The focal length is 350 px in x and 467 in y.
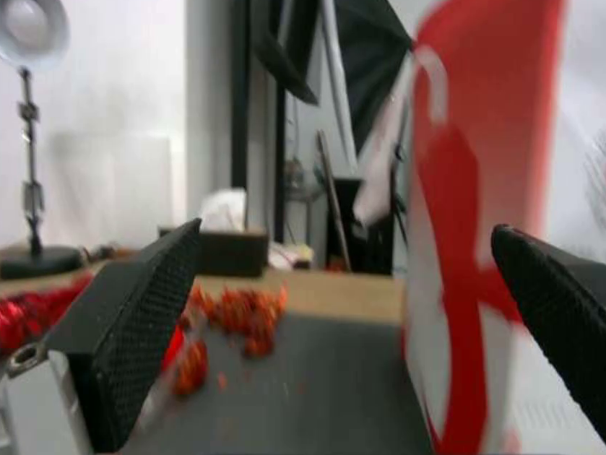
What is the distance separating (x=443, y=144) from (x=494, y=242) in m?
0.150

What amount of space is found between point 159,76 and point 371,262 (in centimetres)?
181.2

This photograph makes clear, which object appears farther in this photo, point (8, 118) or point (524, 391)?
point (8, 118)

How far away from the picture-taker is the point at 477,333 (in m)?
0.215

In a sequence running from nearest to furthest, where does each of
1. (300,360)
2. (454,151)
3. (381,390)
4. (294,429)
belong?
(454,151) → (294,429) → (381,390) → (300,360)

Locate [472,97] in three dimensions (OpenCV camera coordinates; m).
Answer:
(0.107, -0.062, 0.217)

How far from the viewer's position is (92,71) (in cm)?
87.9

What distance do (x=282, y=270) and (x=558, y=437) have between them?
68.6cm

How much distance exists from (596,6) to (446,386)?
0.640 ft

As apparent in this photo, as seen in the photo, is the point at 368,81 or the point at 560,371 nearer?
the point at 560,371

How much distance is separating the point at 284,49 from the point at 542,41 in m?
0.921

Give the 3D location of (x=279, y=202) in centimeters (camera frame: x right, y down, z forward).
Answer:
(-9.6, -7.9, 151.2)

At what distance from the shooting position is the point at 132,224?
88.3 centimetres

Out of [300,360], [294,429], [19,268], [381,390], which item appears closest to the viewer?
[294,429]

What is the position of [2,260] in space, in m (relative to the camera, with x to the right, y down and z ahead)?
(-0.640, 0.052, 0.773)

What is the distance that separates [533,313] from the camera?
0.327 feet

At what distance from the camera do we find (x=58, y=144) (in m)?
0.920

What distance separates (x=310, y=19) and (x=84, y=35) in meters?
0.726

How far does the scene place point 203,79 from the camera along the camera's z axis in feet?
3.011

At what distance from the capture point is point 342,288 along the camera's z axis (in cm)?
73.5

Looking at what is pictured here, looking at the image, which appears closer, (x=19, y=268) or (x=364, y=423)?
(x=364, y=423)

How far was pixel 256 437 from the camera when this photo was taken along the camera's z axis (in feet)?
1.119

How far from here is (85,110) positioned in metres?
0.896
